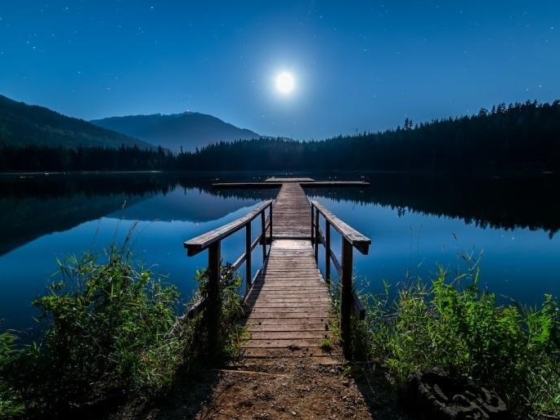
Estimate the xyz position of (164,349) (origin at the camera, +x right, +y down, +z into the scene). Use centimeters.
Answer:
(-122, 148, 325)

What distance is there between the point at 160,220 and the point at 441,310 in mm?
27651

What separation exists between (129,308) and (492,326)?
3.50 meters

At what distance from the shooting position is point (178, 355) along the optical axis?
10.7 feet

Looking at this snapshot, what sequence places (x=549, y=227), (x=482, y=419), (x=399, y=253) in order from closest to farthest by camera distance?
1. (x=482, y=419)
2. (x=399, y=253)
3. (x=549, y=227)

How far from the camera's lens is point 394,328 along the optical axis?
13.2 feet

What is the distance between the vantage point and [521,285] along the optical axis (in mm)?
9588

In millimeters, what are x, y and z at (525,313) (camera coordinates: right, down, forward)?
(2759, 1166, 3443)

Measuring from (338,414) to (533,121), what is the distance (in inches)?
4054

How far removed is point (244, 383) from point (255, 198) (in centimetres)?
3843

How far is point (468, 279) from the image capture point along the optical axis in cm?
1090

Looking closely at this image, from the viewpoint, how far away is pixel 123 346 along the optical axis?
3.04 m

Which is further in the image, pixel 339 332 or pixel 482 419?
pixel 339 332

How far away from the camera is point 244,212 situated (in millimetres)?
30087

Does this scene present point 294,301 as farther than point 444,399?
Yes

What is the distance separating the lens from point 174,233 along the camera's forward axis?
2103 cm

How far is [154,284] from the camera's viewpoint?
145 inches

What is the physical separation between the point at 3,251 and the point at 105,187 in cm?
4181

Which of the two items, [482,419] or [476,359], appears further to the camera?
[476,359]

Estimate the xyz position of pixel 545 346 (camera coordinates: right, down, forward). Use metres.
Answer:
(2.53, 1.30, 2.92)

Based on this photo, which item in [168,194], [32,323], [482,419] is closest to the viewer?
[482,419]

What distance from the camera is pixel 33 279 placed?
36.2 feet

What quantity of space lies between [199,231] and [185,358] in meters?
18.7
